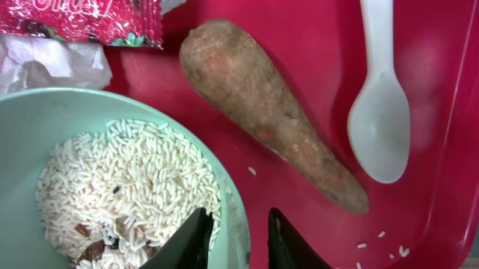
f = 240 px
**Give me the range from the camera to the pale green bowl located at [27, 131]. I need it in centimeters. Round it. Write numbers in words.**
Ten centimetres.

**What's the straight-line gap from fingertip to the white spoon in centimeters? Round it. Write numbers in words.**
Nine centimetres.

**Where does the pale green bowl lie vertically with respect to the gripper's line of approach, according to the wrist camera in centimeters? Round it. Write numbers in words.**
Up three centimetres.

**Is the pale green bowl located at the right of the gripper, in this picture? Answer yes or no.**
No.

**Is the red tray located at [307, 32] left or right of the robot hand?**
Right.

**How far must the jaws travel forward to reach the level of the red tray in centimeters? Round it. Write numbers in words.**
Six centimetres.

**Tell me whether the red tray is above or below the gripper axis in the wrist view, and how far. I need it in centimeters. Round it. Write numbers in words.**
Up seven centimetres.

